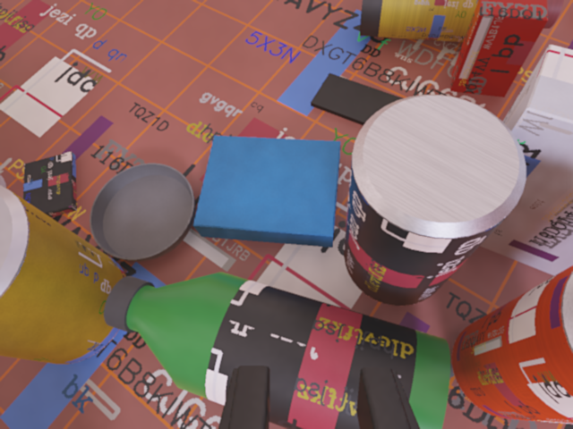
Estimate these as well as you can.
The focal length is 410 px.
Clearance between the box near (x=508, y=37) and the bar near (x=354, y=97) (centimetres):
3.2
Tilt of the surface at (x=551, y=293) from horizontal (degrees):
90
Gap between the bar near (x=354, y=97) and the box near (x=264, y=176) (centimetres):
3.3
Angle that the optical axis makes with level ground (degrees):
65
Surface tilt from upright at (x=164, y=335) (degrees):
53
